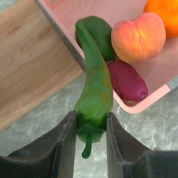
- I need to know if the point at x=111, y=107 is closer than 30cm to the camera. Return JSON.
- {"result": true}
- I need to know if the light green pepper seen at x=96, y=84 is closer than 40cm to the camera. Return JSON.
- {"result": true}
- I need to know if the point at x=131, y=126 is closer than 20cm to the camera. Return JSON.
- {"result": false}
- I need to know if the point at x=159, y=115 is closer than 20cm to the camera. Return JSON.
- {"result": false}
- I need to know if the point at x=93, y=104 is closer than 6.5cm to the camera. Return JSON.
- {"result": false}
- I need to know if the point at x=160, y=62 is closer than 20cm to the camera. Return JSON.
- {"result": false}
